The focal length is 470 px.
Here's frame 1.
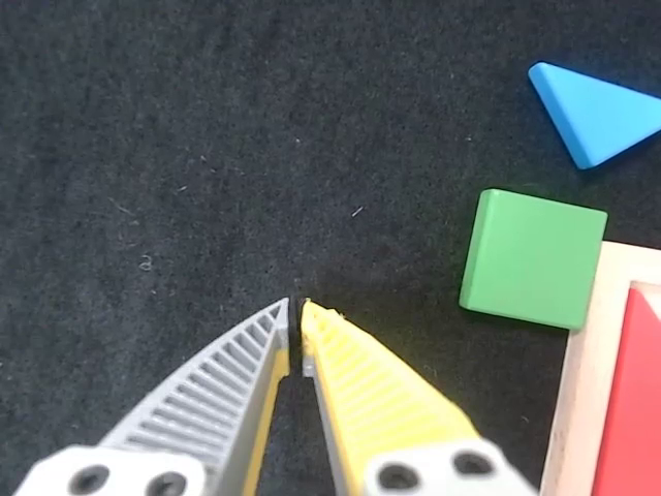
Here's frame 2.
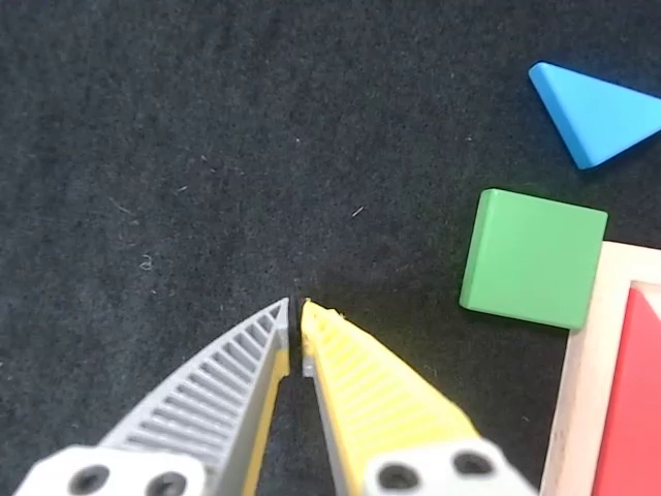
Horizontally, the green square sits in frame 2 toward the right.
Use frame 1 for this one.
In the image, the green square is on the right.
